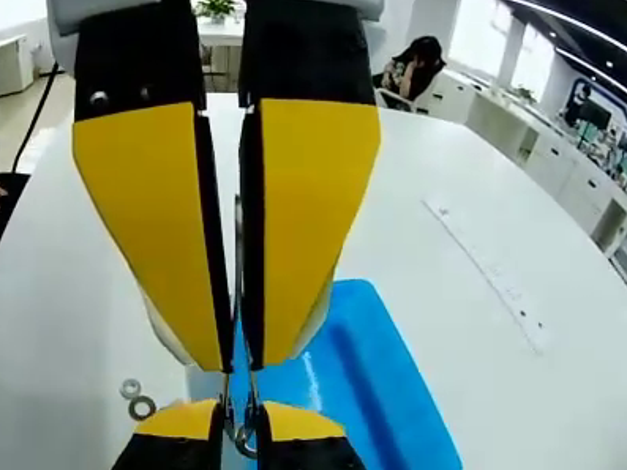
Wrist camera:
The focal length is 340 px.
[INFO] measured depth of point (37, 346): 18 cm
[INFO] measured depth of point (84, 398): 17 cm
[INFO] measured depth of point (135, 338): 22 cm
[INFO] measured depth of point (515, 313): 36 cm
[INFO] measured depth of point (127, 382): 19 cm
